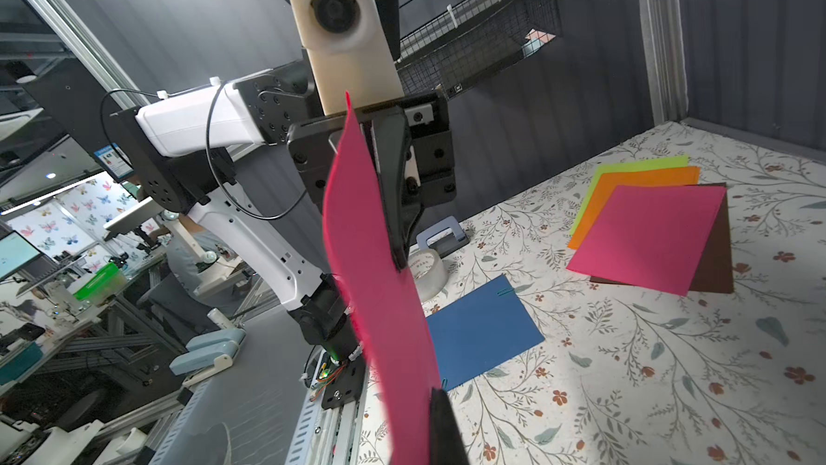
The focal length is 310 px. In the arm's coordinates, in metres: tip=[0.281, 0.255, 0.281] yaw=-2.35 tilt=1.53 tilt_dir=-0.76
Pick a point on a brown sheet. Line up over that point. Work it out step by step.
Brown sheet: pixel (717, 266)
Spot straight below the gripper: (434, 409)
Gap right in the image ≈ 0.254 m
Gap up in the image ≈ 0.252 m
Image right, in the arm's axes = (cos(yaw), sin(yaw)) = (cos(-2.35), sin(-2.35)) = (-0.703, -0.711)
Image up, in the arm's axes = (-sin(yaw), cos(yaw)) = (0.711, -0.703)
Move = gap right * image right + gap up * image up = 0.254 * (-0.703, -0.711) + 0.252 * (0.711, -0.703) = (0.001, -0.358) m
New position = tip + move = (0.281, 0.255) + (0.001, -0.358) = (0.282, -0.103) m
Length of the move = sqrt(0.001^2 + (-0.358)^2) = 0.358 m
Lined up to begin with (within 0.02 m)? 0.358 >= 0.02, so no
